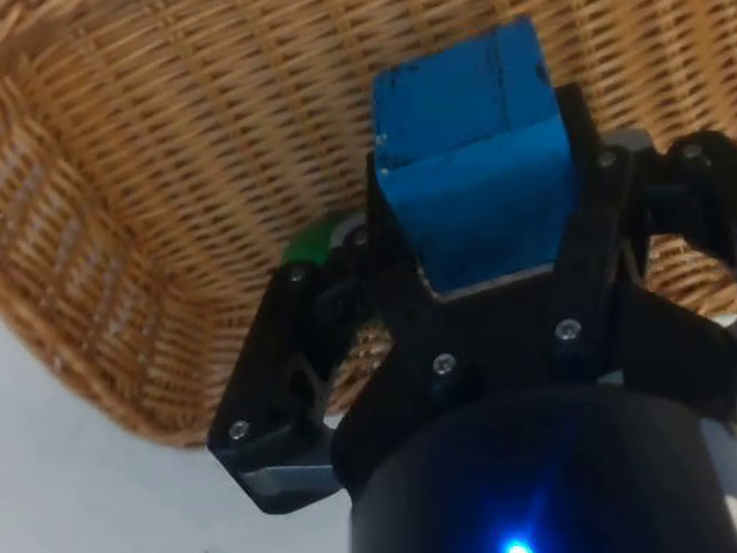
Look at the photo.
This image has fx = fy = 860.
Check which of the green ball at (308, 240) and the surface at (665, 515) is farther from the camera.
The green ball at (308, 240).
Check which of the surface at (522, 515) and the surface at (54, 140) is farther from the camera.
The surface at (54, 140).
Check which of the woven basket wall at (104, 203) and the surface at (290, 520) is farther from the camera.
The surface at (290, 520).
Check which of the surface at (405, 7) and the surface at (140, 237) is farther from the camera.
The surface at (140, 237).
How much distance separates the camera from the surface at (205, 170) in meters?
Roughly 0.325 m.
